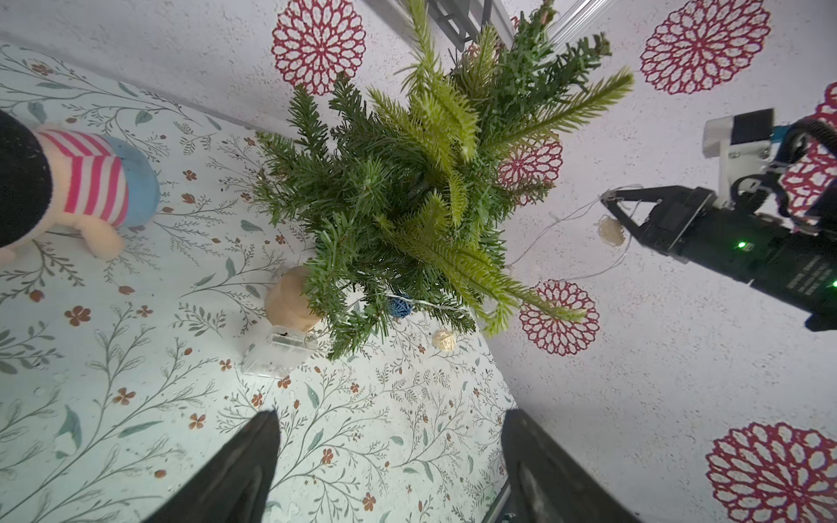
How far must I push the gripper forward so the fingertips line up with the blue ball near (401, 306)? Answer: 8 in ahead.
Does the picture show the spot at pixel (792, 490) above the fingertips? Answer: No.
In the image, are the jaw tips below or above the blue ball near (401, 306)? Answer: In the image, the jaw tips are below the blue ball near (401, 306).
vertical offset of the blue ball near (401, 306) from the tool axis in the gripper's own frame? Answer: Shift 4 in down.
